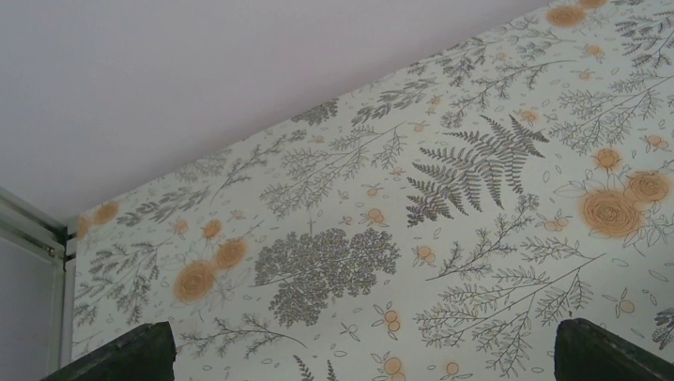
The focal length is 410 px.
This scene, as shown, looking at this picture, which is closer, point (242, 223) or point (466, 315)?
point (466, 315)

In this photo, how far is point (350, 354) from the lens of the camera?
30.6cm

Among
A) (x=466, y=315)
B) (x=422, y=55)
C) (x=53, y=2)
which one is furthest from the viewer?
(x=422, y=55)

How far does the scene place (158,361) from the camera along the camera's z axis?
0.089 metres

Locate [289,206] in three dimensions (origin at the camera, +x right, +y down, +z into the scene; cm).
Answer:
(-4.6, 1.6, 40.1)

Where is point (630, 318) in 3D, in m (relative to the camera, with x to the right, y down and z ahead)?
(0.205, 0.089, 0.270)

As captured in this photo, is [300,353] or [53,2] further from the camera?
[53,2]

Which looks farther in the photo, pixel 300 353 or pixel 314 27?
pixel 314 27

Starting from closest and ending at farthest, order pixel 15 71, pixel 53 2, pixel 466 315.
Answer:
pixel 466 315, pixel 53 2, pixel 15 71

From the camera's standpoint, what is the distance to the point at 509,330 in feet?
0.940

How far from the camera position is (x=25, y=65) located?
0.365m

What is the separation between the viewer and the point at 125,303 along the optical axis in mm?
384

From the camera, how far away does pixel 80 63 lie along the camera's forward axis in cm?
37.8

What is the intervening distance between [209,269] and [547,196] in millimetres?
309

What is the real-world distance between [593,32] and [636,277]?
28.7cm

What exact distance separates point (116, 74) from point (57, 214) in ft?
0.651

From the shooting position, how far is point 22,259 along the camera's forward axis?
43.3cm

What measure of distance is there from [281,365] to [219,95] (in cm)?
28.3

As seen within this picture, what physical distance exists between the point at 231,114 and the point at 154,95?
0.264 feet

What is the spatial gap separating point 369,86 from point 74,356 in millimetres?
396

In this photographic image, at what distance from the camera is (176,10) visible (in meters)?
0.374

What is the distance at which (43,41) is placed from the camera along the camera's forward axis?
35.7 cm

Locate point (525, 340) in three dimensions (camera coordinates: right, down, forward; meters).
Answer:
(0.134, 0.106, 0.280)
